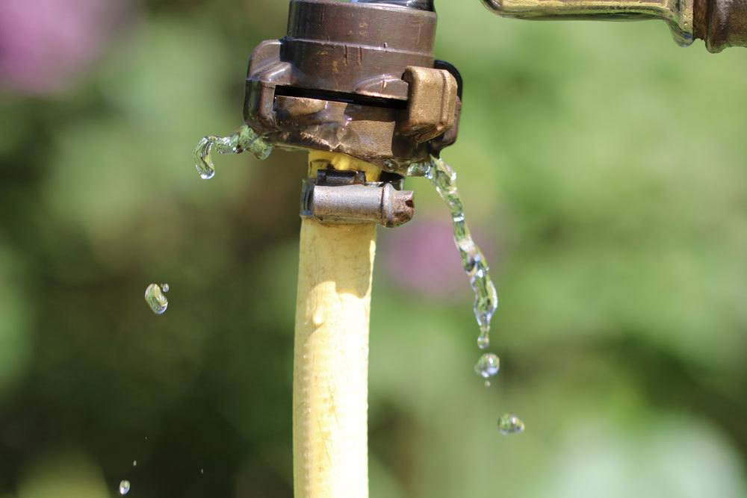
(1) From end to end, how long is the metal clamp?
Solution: about 0.028 m
